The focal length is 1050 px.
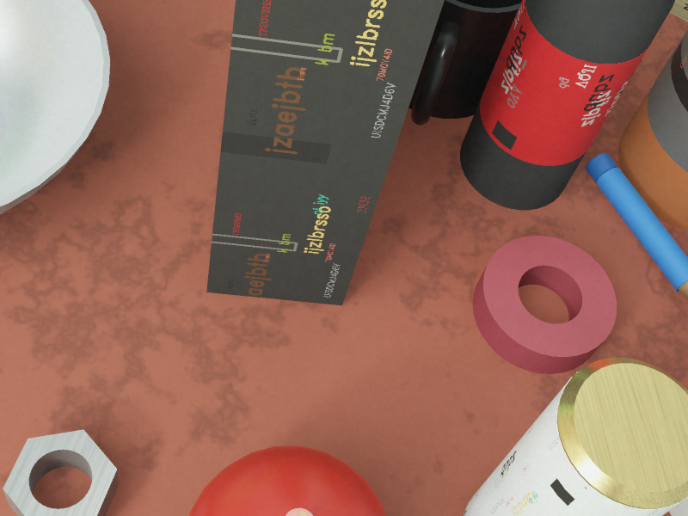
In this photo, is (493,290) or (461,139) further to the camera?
(461,139)

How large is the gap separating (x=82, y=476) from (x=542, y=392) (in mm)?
213

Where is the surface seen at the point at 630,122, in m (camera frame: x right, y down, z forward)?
(0.157, -0.074, 0.573)

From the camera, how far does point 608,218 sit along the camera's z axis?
55.6 cm

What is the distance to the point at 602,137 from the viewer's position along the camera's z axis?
585 mm

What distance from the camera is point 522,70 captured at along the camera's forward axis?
0.48 metres

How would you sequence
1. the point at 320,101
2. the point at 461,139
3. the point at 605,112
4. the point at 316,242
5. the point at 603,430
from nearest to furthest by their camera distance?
the point at 603,430, the point at 320,101, the point at 316,242, the point at 605,112, the point at 461,139

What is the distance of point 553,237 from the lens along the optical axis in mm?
520

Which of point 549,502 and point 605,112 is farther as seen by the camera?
point 605,112

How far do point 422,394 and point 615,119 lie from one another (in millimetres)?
213

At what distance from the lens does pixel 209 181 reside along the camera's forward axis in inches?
20.77

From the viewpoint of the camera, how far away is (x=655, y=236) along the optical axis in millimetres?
538

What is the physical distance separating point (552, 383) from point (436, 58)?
165 mm

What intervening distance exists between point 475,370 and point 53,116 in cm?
23.9

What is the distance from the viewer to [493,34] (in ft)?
1.70

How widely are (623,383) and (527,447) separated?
0.144 feet

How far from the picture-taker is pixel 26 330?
1.544 ft

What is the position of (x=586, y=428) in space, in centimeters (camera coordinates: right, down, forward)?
(7.9, 5.5, 34.0)

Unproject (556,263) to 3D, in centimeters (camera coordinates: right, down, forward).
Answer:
(10.4, 0.3, 51.2)

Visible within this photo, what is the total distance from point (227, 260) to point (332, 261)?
0.05 metres

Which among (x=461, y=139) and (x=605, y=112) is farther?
(x=461, y=139)

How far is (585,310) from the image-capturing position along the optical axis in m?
0.50

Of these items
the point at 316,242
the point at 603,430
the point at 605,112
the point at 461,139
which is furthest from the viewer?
the point at 461,139
